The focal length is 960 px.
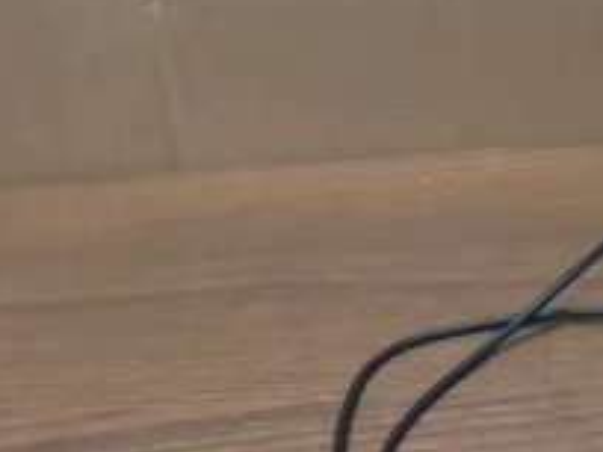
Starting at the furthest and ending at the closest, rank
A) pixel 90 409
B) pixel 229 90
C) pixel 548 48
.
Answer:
pixel 229 90 → pixel 548 48 → pixel 90 409

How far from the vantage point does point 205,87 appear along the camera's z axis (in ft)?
2.095

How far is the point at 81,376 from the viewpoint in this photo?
1.507 feet

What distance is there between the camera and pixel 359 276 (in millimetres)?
503

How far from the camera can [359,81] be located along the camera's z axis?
2.038ft

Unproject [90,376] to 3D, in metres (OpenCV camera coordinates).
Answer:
(-0.095, 0.069, 0.458)

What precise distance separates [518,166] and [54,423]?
0.317m

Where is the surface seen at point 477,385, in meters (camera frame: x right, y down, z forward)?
(0.076, 0.068, 0.408)

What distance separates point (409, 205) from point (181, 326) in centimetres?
16.1

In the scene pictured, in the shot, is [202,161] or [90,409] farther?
[202,161]

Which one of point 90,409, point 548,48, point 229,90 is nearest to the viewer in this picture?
point 90,409

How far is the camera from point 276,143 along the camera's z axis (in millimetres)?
648

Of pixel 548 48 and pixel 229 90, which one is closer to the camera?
pixel 548 48

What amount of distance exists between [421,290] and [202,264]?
5.06 inches

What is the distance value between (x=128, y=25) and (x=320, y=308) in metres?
0.255

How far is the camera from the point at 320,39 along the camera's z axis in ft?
2.011

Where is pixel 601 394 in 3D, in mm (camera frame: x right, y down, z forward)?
(126, 70, 392)

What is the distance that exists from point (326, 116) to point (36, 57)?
0.194 meters

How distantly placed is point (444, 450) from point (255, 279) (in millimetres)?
171

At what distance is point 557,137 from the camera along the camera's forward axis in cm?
61.9

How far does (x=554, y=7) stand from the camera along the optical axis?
0.581 metres

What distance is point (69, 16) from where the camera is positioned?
0.630 m
